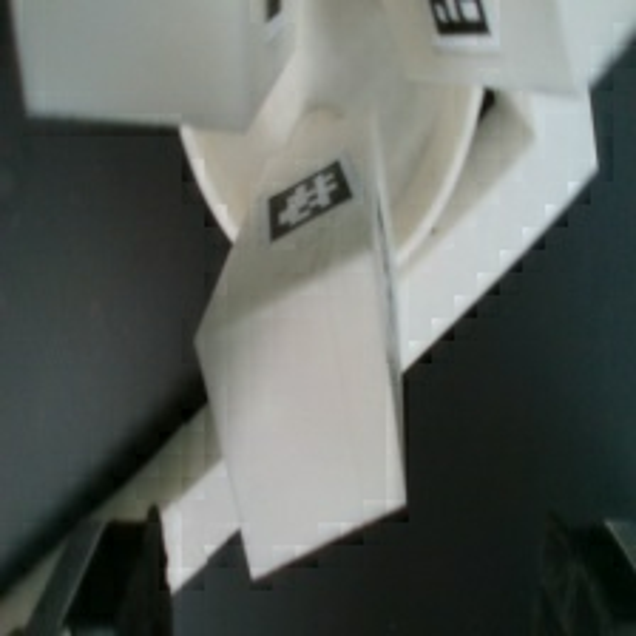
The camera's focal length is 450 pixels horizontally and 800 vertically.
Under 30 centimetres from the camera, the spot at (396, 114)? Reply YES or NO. YES
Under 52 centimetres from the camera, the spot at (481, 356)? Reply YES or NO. YES
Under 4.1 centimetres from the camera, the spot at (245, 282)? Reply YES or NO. NO
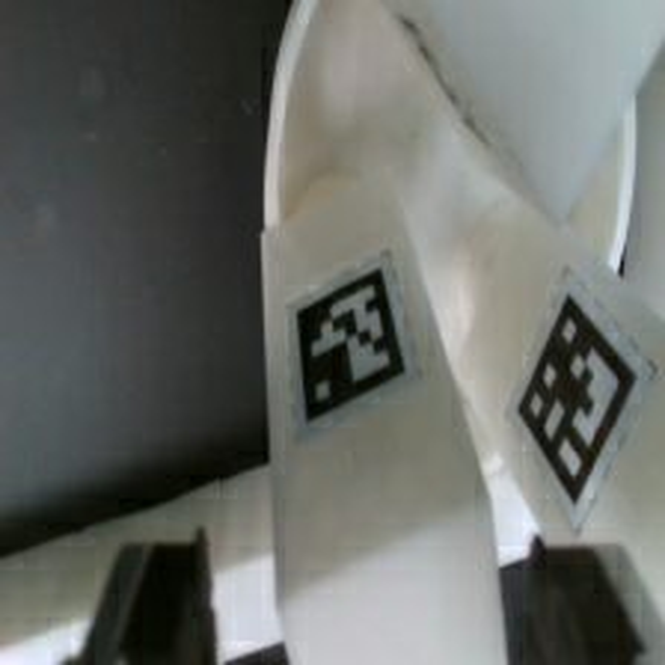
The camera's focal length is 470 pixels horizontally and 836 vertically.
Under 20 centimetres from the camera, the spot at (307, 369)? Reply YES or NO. YES
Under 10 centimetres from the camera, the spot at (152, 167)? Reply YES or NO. NO
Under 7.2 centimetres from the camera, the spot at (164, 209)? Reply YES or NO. NO
